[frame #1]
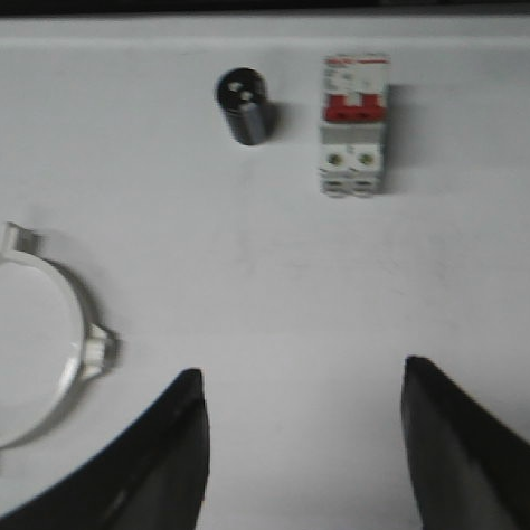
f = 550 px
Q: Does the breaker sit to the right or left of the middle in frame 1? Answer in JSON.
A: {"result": "right"}
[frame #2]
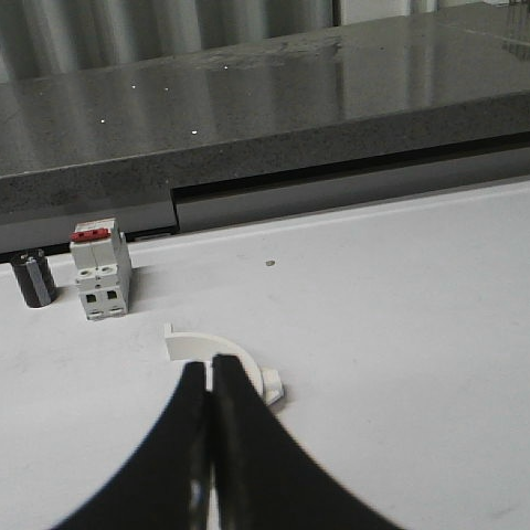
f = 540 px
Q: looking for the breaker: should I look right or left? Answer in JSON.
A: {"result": "left"}
